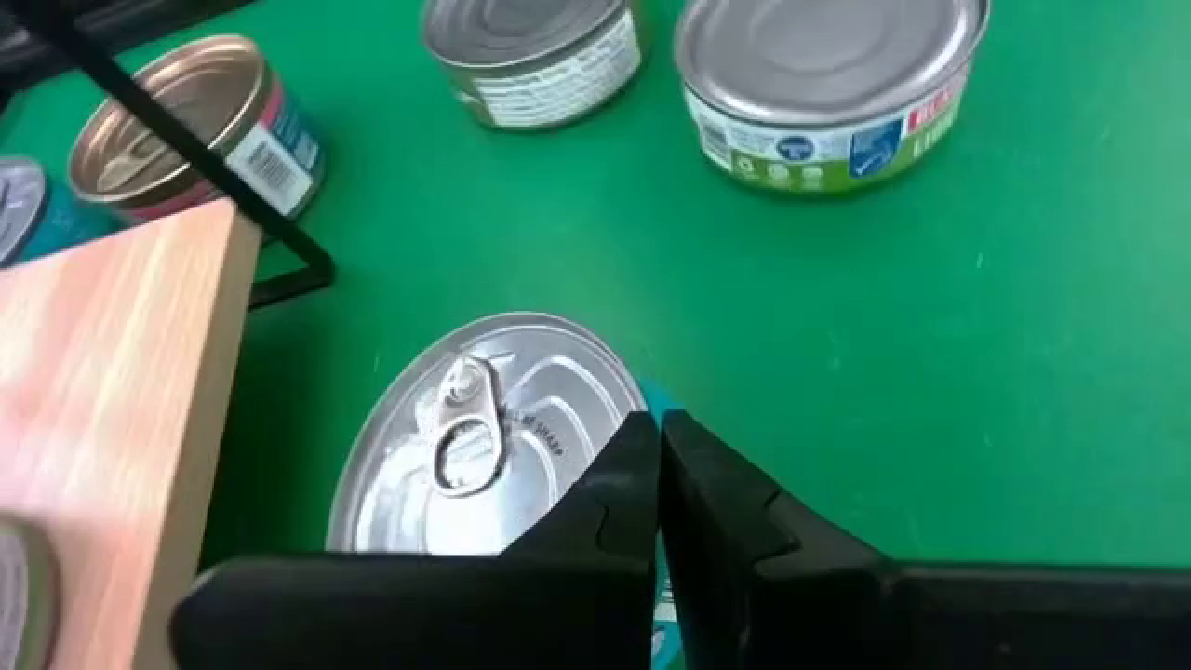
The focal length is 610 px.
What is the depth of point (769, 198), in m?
0.190
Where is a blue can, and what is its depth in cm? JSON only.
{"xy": [47, 222], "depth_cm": 24.4}
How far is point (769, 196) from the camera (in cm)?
19.0
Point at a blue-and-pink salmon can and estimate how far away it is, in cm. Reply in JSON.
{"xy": [213, 82], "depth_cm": 23.4}
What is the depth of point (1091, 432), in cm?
13.6
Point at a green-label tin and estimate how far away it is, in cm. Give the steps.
Pixel: (825, 80)
Endpoints: (685, 96), (961, 96)
Apparent size = 961 - 685 = 276 px
True size ≈ 7.7 cm
Distance from the camera = focal length * true size / apparent size = 610 * 7.7 / 276 = 17.0 cm
